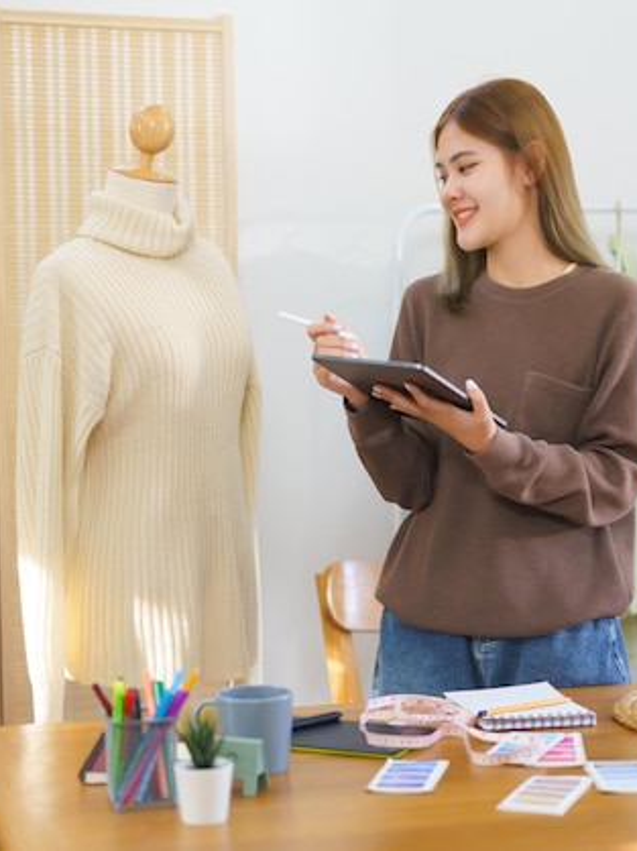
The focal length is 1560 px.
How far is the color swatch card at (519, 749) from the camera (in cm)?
197.9
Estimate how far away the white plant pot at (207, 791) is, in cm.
169.2
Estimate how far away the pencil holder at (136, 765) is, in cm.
174.8
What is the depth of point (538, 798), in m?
1.792
